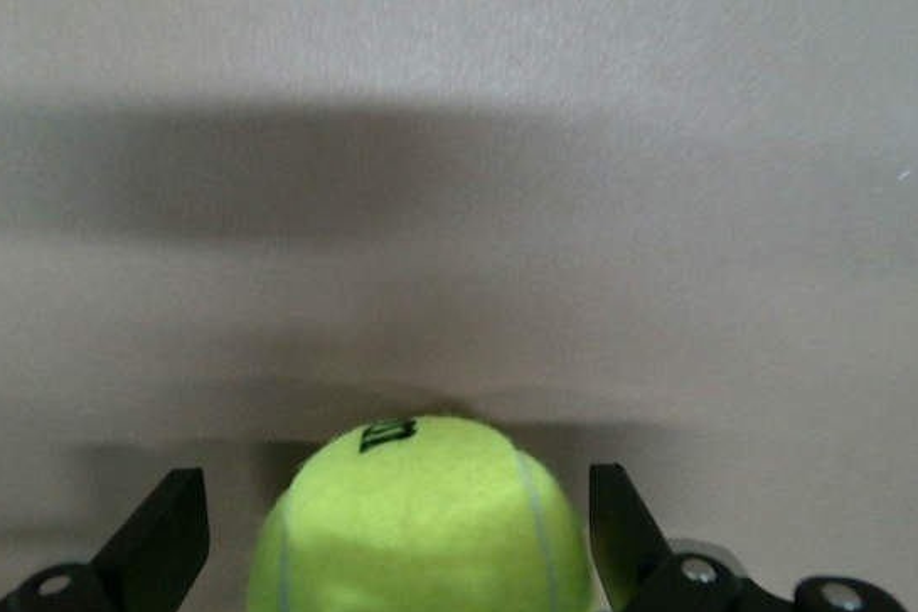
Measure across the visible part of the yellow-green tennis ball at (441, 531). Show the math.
Actual size ≈ 6.6 cm
Edge pixels: (261, 531), (581, 531)
Size in pixels = 581 - 261 = 320 px
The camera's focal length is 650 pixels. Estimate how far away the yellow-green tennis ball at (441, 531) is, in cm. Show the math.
Distance = focal length · actual size / size in pixels = 650 · 6.6 / 320 = 13.4 cm
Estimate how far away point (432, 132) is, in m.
0.146
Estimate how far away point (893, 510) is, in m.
0.170
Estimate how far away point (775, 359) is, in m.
0.160
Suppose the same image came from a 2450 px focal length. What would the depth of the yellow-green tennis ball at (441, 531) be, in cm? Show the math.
Distance = focal length · actual size / size in pixels = 2450 · 6.6 / 320 = 50.5 cm
